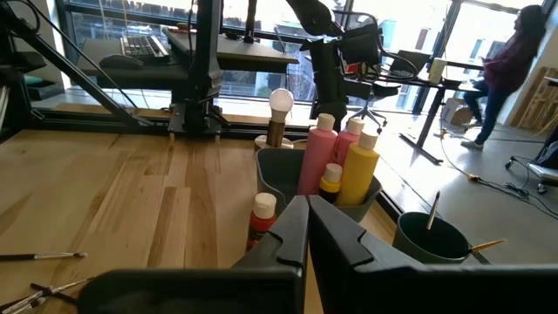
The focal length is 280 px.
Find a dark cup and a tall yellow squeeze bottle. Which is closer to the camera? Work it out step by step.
Dark cup: at (437, 245), depth ≈ 35.9 cm
Tall yellow squeeze bottle: at (361, 161), depth ≈ 43.7 cm
Depths: 35.9 < 43.7
Closer to the camera: dark cup
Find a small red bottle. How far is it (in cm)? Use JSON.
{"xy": [262, 215], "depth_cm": 35.1}
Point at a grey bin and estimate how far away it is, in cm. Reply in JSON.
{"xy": [277, 160], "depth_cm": 54.3}
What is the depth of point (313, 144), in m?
0.48
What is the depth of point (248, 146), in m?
0.71
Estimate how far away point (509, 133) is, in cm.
436.9
